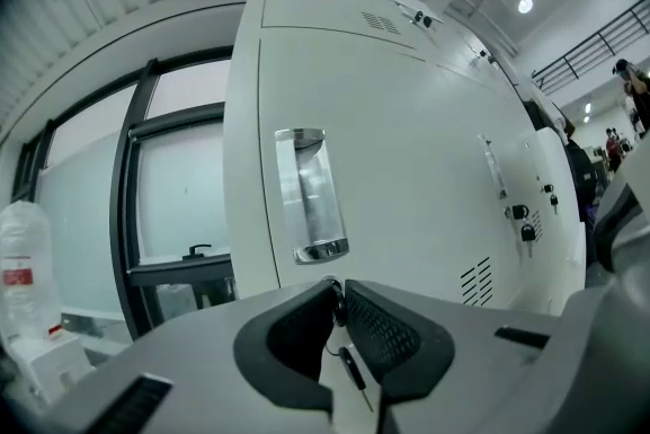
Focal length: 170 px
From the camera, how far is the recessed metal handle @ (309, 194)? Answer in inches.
Maybe 5.2in.
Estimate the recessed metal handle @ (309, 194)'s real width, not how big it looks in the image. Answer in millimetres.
Probably around 42mm.
